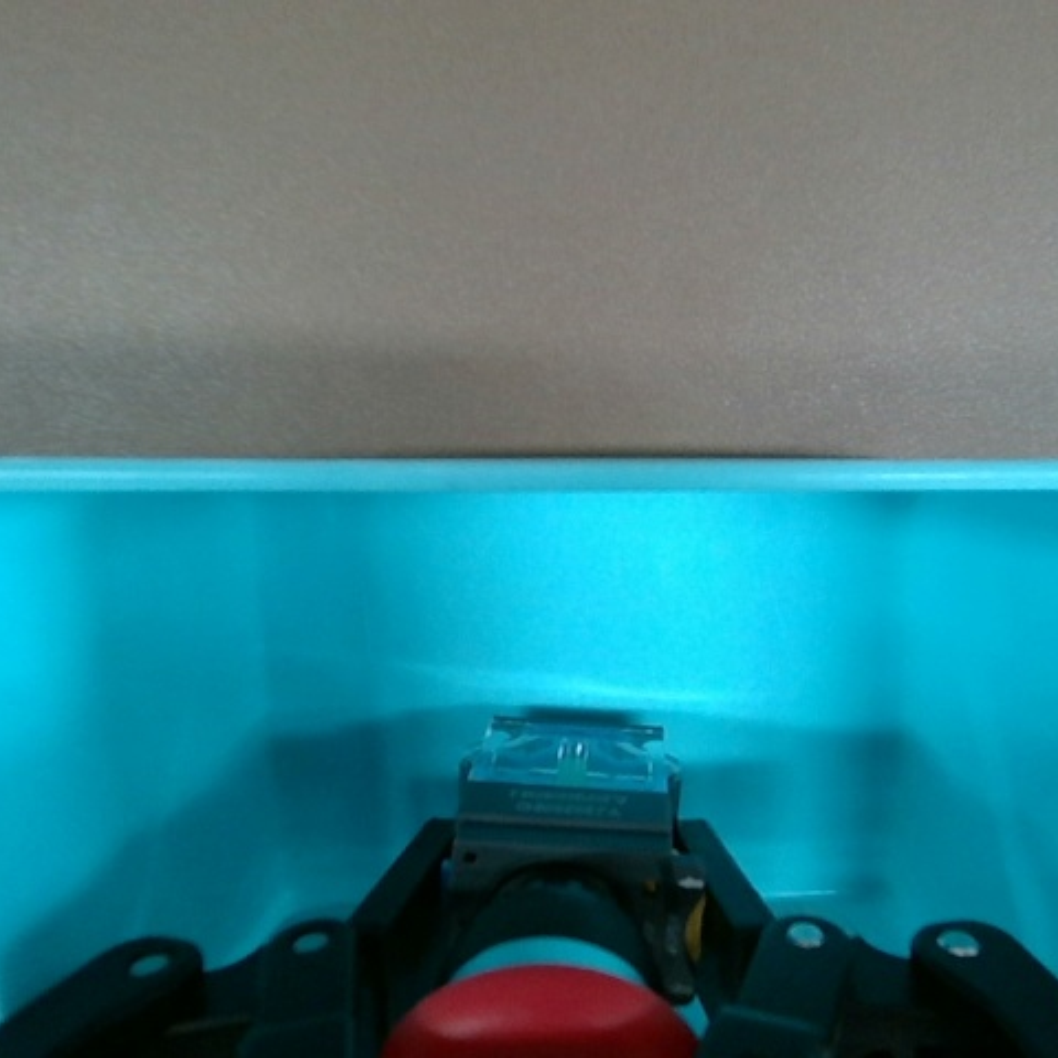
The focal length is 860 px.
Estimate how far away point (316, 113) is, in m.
0.148
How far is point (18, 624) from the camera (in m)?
0.100
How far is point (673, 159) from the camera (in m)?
0.153
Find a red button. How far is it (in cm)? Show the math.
Pixel: (541, 1028)
Endpoints: (411, 1010), (675, 1010)
Size in pixels = 675 − 411 = 264 px
Physical size ≈ 2.9 cm
Depth = focal length × physical size / size in pixels = 860 × 2.9 / 264 = 9.4 cm
